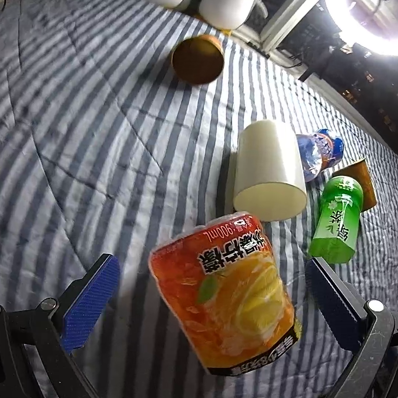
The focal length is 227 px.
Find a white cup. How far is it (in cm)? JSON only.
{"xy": [267, 174], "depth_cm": 19.9}
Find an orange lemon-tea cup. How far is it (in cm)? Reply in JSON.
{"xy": [230, 295], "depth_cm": 11.4}
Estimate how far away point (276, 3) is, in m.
0.457
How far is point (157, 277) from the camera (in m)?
0.130
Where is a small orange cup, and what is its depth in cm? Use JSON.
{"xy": [199, 59], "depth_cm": 27.5}
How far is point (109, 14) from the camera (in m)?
0.299
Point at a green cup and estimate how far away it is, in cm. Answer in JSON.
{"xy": [337, 222], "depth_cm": 24.7}
